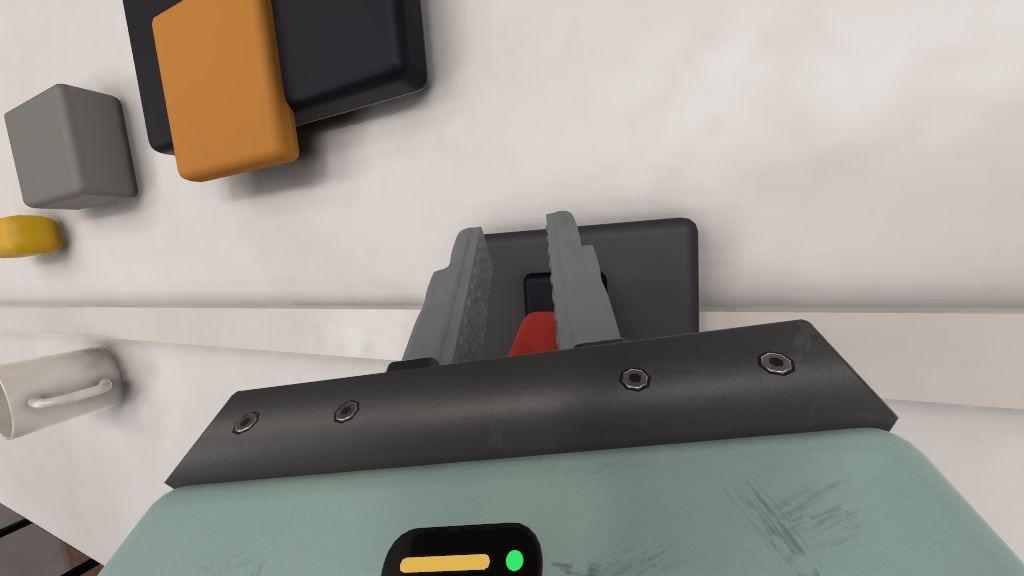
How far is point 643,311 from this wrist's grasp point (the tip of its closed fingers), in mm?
87

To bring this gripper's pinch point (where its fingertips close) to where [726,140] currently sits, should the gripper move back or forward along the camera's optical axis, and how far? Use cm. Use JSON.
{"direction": "forward", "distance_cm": 4.0}

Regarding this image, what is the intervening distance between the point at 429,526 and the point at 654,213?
0.659 feet

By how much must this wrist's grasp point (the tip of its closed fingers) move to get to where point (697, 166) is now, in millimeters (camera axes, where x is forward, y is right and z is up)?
(47, 98, 46)

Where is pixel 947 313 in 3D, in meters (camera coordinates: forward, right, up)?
(0.156, 0.186, -0.011)

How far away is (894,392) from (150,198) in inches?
25.52

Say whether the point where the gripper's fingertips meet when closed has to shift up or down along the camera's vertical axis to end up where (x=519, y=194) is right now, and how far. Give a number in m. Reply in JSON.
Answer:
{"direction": "up", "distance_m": 0.042}

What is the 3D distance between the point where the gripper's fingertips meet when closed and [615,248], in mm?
70

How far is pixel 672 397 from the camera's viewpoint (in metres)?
0.05

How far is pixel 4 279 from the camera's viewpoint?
2.049 ft

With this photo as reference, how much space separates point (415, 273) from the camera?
282mm

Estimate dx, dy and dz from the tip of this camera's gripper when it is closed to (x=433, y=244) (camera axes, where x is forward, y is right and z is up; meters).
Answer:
(0.120, -0.061, 0.013)

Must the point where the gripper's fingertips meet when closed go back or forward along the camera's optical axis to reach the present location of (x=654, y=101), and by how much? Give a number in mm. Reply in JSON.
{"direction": "forward", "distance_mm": 50}

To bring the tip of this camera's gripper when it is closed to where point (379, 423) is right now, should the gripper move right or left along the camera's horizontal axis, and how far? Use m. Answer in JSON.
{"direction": "left", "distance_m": 0.025}

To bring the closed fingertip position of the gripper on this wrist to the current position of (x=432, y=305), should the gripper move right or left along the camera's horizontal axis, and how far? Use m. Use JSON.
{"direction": "left", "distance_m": 0.026}

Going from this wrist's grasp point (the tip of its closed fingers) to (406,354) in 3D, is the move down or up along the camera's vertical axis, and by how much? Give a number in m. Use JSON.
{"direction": "down", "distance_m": 0.036}

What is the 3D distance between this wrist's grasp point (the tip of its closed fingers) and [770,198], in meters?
0.14

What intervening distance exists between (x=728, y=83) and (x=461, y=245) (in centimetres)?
16.5

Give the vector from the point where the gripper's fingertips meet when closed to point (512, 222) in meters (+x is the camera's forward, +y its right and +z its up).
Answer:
(0.093, -0.002, 0.024)

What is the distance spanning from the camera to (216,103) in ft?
0.90
